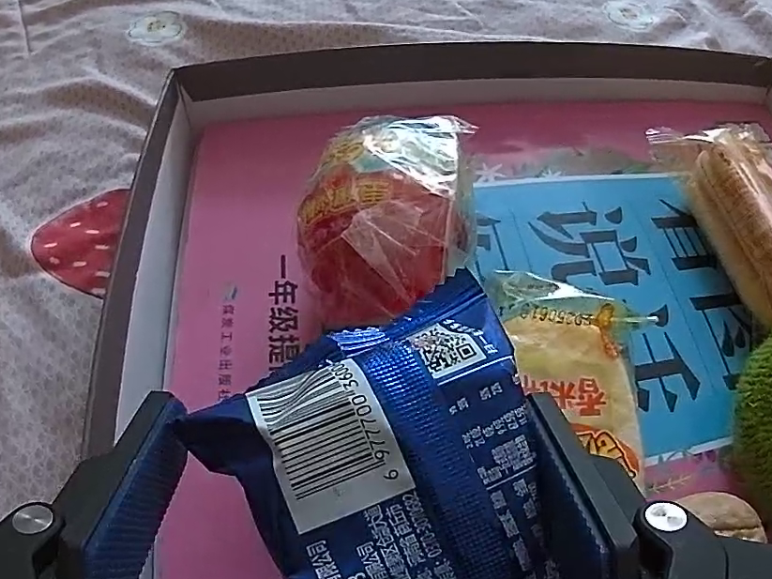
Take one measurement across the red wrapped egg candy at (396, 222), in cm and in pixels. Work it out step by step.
Physical size ≈ 4.6 cm
Edges: (295, 222), (462, 222)
Apparent size = 462 - 295 = 167 px
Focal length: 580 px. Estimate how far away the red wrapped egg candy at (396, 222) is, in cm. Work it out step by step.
Depth = focal length × physical size / apparent size = 580 × 4.6 / 167 = 16.0 cm
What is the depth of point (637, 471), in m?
0.119
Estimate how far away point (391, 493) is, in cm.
9.4
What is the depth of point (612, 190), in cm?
21.4
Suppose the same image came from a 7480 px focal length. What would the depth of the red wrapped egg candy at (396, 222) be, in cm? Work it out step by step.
Depth = focal length × physical size / apparent size = 7480 × 4.6 / 167 = 206.0 cm
